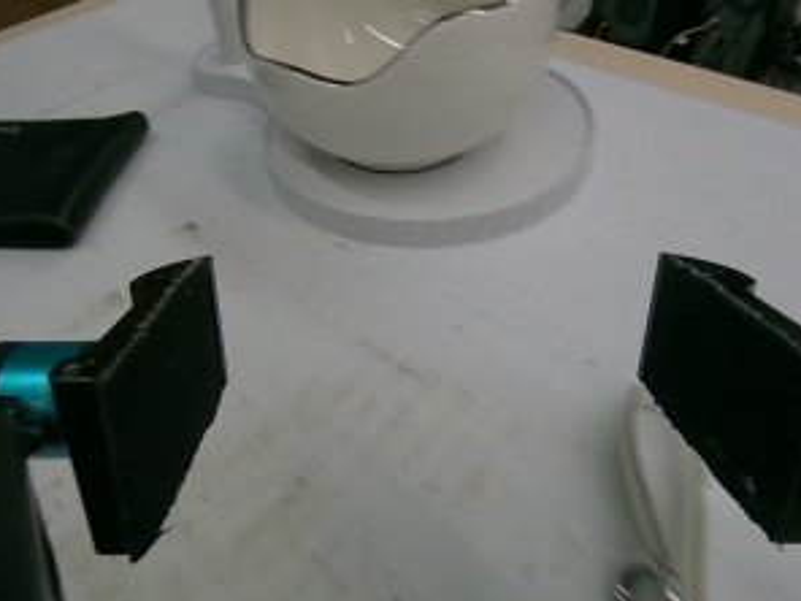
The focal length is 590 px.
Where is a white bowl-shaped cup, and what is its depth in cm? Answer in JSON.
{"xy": [396, 79], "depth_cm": 20.9}
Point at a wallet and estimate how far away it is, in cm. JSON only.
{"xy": [6, 185], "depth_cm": 28.1}
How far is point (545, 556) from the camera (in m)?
0.163
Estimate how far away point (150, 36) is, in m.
0.432
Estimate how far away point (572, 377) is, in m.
0.203
